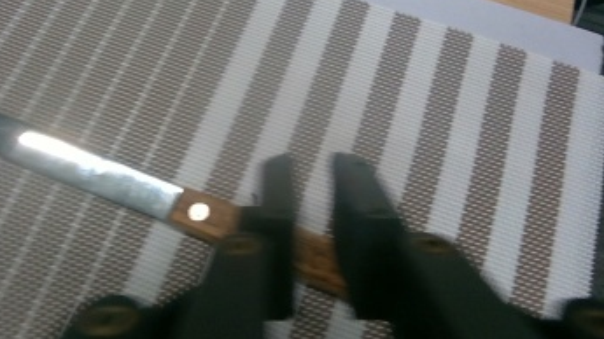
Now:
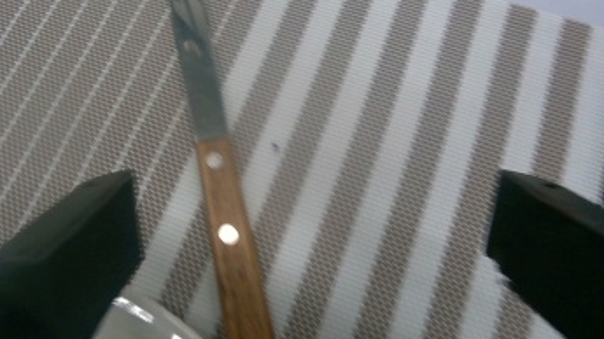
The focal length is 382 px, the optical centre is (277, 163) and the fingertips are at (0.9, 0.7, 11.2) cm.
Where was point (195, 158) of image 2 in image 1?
[168, 225]
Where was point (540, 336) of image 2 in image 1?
out of view
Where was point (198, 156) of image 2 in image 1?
[172, 222]
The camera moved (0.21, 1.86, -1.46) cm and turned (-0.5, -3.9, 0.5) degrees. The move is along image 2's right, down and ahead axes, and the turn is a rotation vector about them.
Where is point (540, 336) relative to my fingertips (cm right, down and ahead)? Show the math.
Same point in image 1: out of view, so can't triangulate
Depth by eye ≈ 13.3 cm
Right of the camera = (x - centre x) · depth / focal length = (540 - 277) · 13.3 / 382 = 9.2 cm
Down from the camera = (y - centre y) · depth / focal length = (336 - 163) · 13.3 / 382 = 6.0 cm
Offset = (right, down, depth) - fingertips = (9.2, 6.0, 13.3) - (0.9, 0.7, 11.2) = (8.3, 5.3, 2.1) cm
Between the fingers? no
